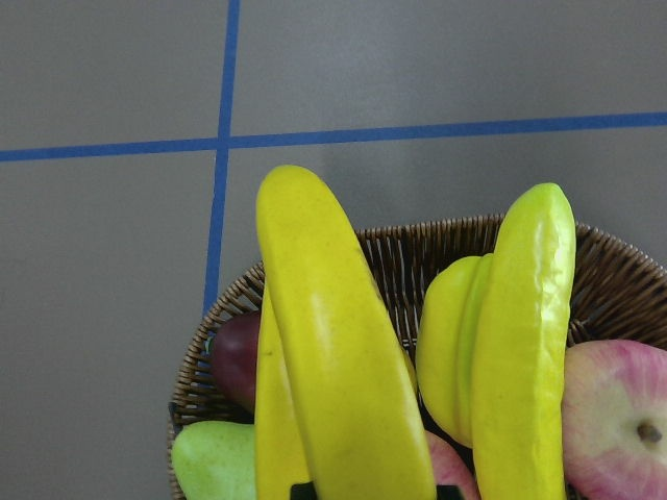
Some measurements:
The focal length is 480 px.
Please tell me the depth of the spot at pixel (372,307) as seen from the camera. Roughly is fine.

approximately 5 inches

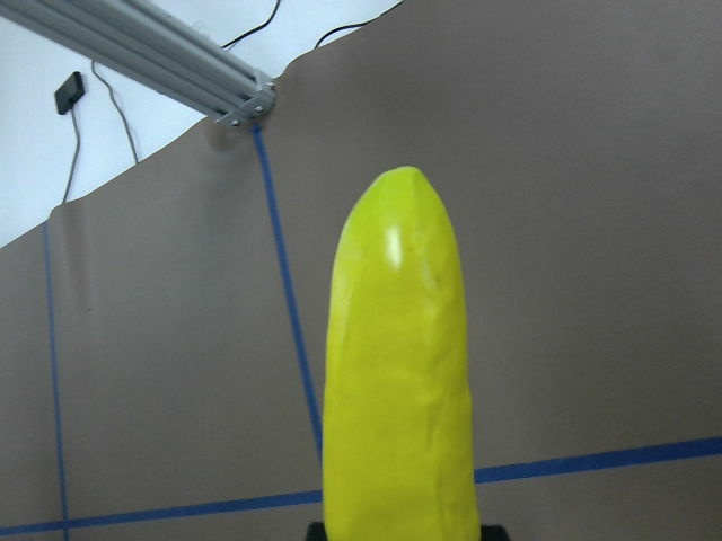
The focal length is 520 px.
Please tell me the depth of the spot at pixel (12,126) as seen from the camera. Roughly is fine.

approximately 40 inches

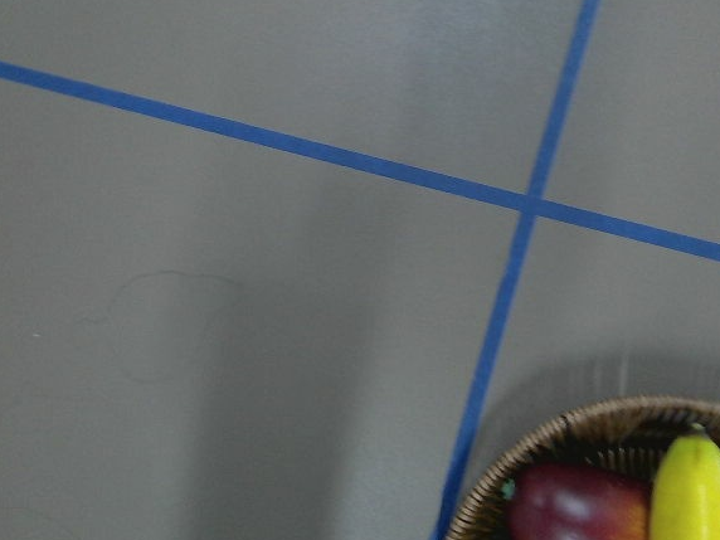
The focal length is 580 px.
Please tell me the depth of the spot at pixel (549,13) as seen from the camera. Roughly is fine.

approximately 14 inches

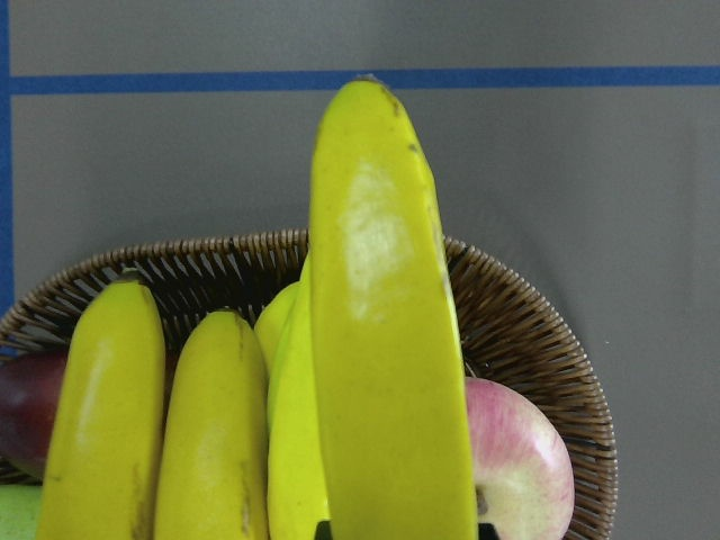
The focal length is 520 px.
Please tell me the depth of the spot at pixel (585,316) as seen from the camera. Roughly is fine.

approximately 11 inches

